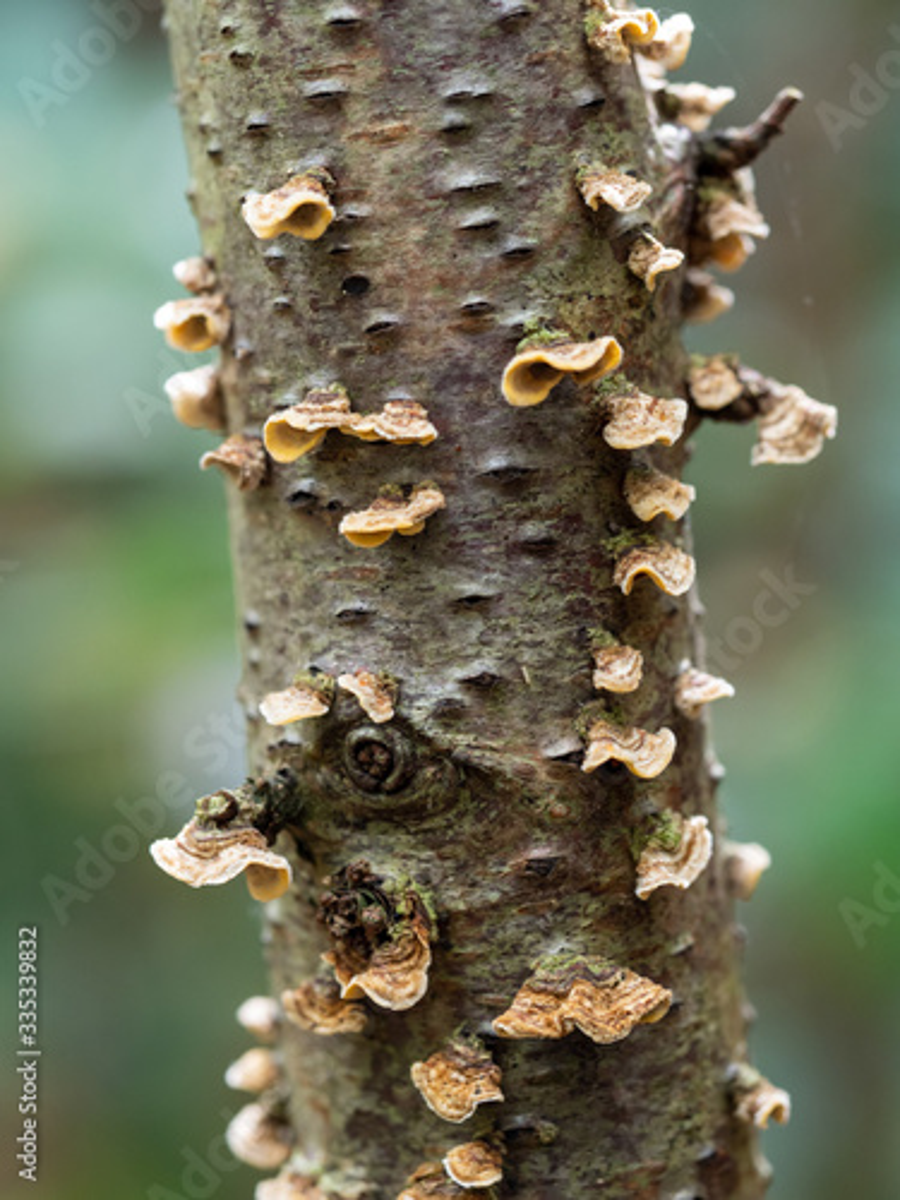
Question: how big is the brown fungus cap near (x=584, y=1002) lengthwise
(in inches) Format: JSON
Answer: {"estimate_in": 1.4}

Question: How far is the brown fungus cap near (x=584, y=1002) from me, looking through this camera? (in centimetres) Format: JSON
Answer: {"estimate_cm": 37.6}

